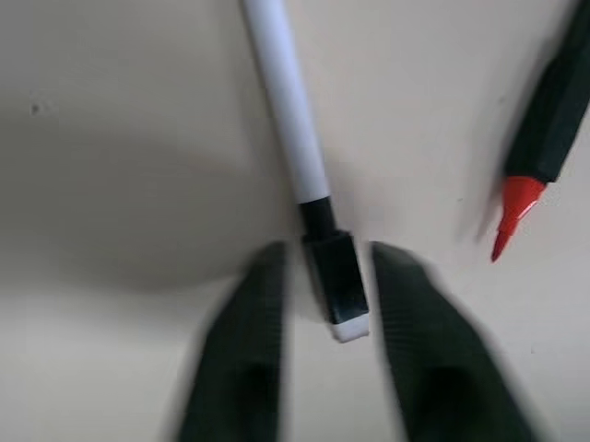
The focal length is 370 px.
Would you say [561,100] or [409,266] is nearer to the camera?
[409,266]

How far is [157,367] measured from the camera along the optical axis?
0.301 feet

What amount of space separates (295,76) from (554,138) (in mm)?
82

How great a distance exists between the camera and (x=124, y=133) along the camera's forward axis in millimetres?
82

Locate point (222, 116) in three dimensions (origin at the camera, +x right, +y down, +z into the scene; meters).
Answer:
(-0.017, -0.026, 0.087)

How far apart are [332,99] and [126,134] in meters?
0.051

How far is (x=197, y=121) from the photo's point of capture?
0.280ft

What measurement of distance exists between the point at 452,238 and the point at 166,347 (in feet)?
0.290

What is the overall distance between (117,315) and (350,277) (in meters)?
0.059

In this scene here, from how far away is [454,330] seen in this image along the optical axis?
66mm

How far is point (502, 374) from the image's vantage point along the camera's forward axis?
0.197 feet

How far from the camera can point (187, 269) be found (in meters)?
0.091

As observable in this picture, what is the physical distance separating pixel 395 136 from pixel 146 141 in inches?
2.58

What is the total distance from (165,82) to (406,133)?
6.5cm

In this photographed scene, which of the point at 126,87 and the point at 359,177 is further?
the point at 359,177

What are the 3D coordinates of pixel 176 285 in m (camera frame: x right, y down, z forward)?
(-0.029, 0.016, 0.090)

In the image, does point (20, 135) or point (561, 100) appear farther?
point (561, 100)

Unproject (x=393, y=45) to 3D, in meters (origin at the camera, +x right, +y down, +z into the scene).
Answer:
(0.026, -0.048, 0.097)

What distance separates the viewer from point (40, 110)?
76 millimetres

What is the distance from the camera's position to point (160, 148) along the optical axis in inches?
3.32

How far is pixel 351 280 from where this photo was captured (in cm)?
9.4
